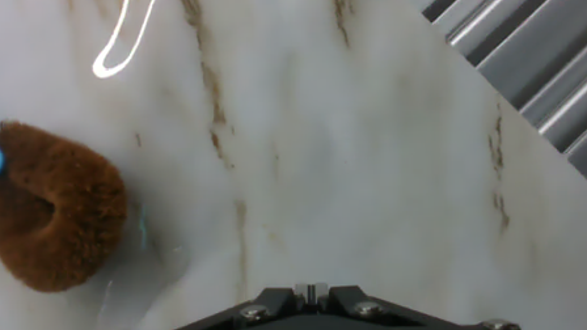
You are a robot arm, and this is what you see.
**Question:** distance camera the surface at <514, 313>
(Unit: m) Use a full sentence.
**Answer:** The distance between the lens and the surface at <514, 313> is 0.369 meters.

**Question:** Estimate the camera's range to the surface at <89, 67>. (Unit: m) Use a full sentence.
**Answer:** Relative to the camera, the surface at <89, 67> sits at a depth of 0.371 meters.

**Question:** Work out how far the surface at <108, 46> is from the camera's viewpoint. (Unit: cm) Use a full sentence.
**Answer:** In this image, the depth of the surface at <108, 46> is roughly 37.1 centimeters.

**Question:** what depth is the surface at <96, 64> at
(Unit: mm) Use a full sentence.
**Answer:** In this image, the depth of the surface at <96, 64> is roughly 371 millimeters.

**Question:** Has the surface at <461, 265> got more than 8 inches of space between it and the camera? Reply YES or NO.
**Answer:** YES

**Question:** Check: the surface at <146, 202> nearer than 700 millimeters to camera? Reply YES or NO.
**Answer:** YES

